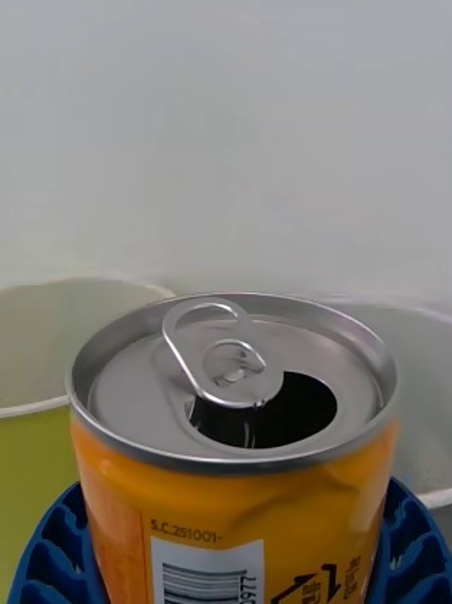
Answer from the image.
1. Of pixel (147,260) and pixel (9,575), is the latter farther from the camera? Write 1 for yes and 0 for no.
0
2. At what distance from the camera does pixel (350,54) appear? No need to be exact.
That's 343 millimetres.
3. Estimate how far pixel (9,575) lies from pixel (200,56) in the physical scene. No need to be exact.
Roughly 376 millimetres.
